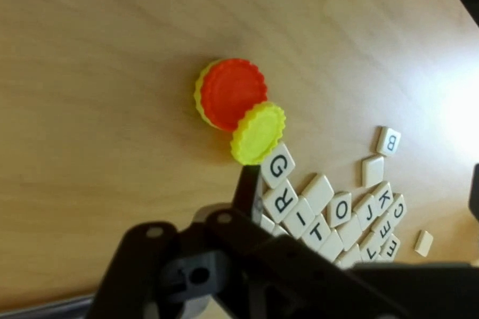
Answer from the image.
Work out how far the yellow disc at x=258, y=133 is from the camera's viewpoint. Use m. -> 0.175 m.
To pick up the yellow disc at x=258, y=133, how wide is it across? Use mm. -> 31 mm.
